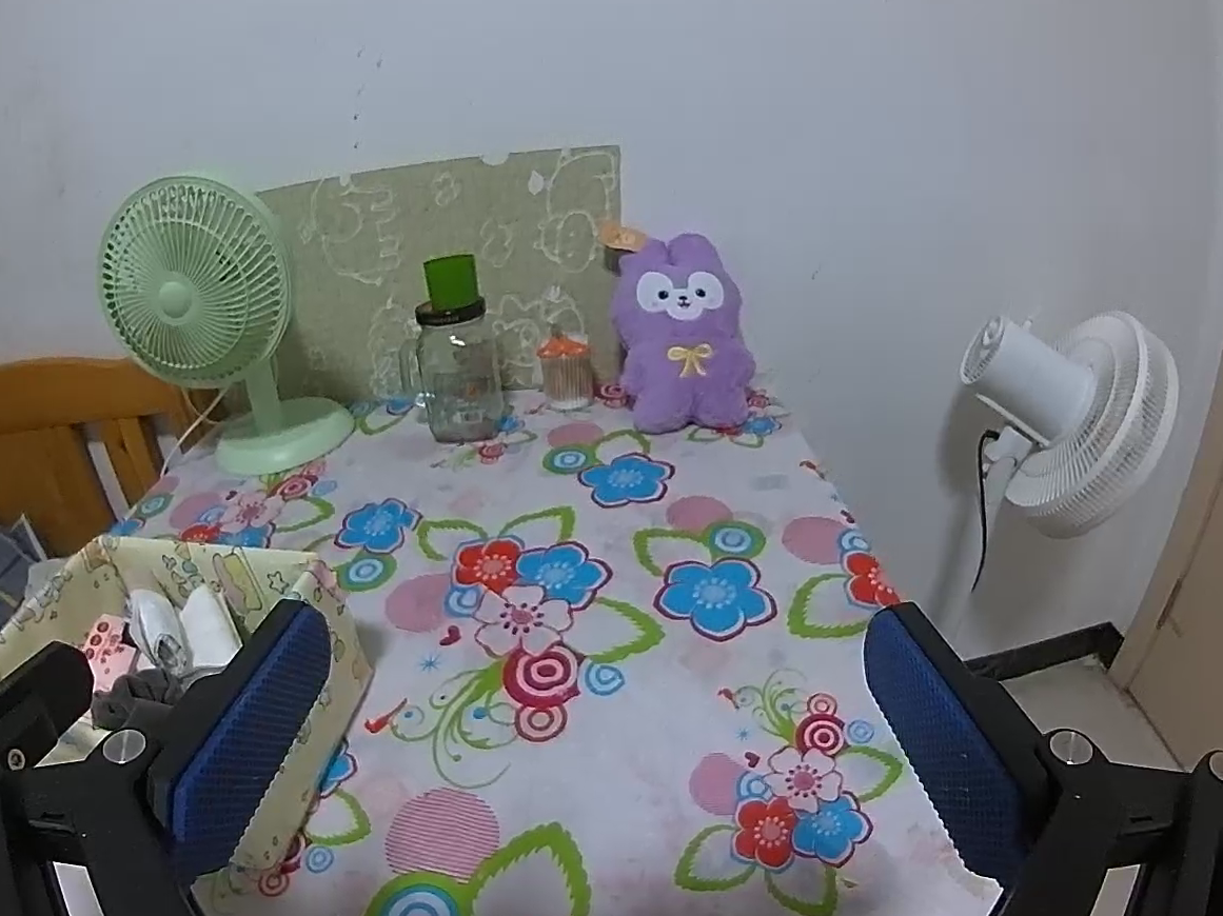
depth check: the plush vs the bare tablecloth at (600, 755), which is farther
plush

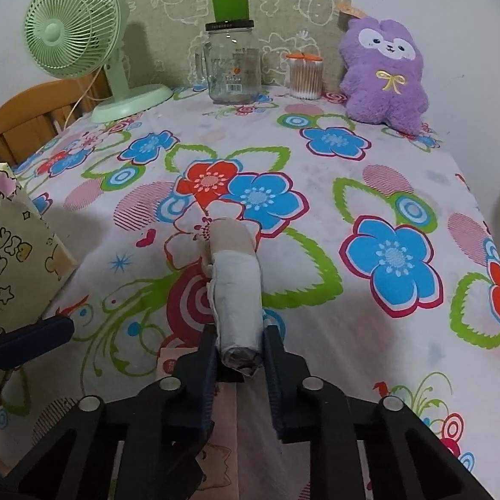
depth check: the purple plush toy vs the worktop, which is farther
purple plush toy

